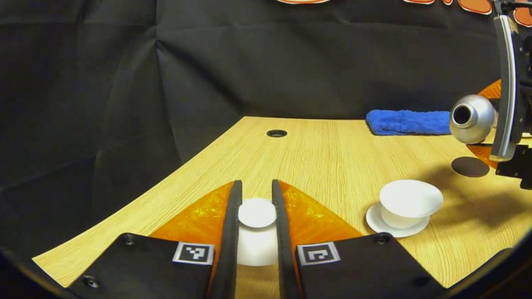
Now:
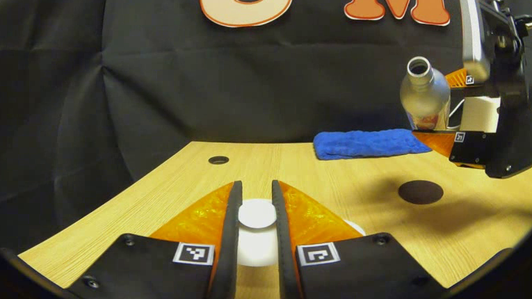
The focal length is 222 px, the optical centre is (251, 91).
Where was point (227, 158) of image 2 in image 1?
[284, 132]
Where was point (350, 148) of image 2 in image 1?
[404, 124]
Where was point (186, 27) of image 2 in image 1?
[244, 3]
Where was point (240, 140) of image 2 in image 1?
[293, 116]
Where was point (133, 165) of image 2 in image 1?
[183, 139]
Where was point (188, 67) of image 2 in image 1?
[247, 41]
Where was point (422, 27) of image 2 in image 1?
[468, 14]
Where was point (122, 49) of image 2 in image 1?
[177, 23]
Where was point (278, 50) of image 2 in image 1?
[337, 27]
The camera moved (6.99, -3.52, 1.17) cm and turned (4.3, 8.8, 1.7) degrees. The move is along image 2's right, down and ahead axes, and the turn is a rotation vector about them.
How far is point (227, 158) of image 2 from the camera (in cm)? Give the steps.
Same point in image 1: (284, 132)
Lens distortion: too large to triangulate
Depth ≈ 56.1 cm
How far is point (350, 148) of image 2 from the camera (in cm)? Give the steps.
Same point in image 1: (404, 124)
Lens distortion: too large to triangulate
Depth ≈ 50.5 cm
